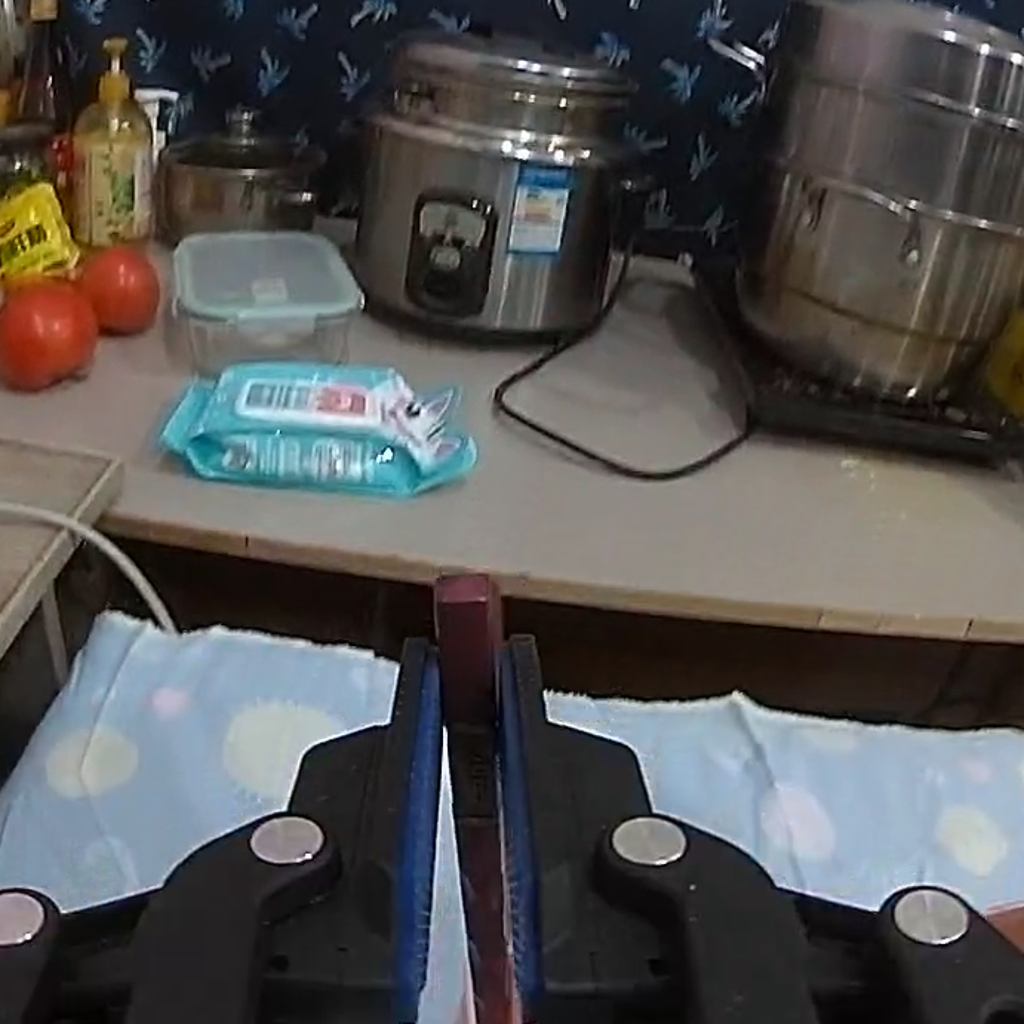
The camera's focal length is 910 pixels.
Q: Quick check: width of the rice cooker at pixel (494, 202)? Report lengths in mm. Answer in a sentence.
A: I'd say 238mm.
Q: If I'm looking through this camera, how far away is the blue dotted cloth at pixel (165, 744)? Report lengths in mm. Tell me briefly.
A: Around 394mm.
Q: Tell me how long the teal wipes pack at pixel (271, 423) is, end to end. Report lengths in mm. Answer in a sentence.
A: I'd guess 199mm.
Q: Ranking the rice cooker at pixel (494, 202) and the teal wipes pack at pixel (271, 423) by distance from the camera, which comes out farther? Answer in a sentence.
A: The rice cooker, it's more distant.
